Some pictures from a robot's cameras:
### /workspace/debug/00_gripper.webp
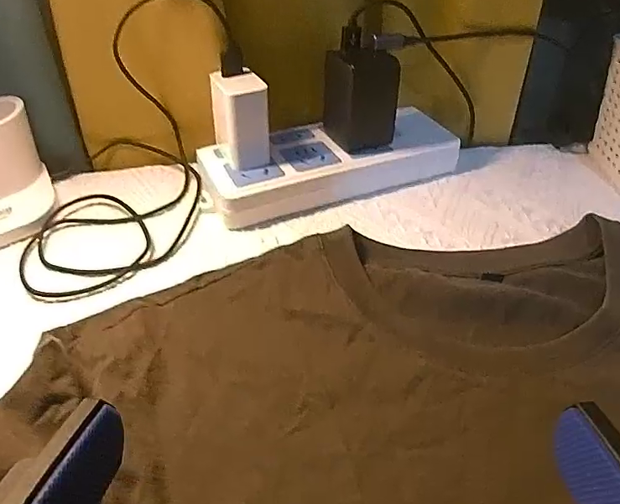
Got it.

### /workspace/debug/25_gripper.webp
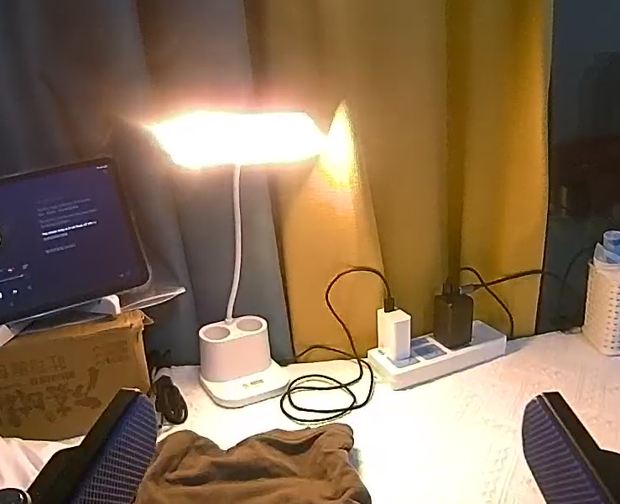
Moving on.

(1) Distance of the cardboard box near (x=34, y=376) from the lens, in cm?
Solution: roughly 49 cm
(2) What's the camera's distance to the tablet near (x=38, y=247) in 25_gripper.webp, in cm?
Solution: roughly 52 cm
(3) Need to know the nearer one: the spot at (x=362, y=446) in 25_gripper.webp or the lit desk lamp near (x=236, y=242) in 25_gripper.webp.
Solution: the spot at (x=362, y=446) in 25_gripper.webp
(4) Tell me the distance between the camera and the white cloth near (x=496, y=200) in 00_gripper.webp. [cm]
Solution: roughly 36 cm
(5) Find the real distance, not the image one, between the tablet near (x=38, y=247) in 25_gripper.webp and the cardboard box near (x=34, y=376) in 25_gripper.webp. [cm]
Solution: roughly 14 cm
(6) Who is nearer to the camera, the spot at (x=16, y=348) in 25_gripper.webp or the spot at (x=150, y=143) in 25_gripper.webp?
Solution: the spot at (x=16, y=348) in 25_gripper.webp
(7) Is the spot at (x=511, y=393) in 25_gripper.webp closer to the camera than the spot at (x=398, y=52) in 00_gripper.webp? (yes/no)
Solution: no
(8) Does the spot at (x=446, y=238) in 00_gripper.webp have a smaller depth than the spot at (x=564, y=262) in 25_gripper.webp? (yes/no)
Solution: yes
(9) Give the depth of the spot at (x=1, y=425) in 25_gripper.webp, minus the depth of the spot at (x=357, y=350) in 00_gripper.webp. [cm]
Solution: 23 cm
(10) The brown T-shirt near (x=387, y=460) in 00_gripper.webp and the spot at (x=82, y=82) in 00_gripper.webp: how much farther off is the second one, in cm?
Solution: roughly 14 cm
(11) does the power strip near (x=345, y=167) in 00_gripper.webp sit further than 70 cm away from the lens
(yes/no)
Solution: no
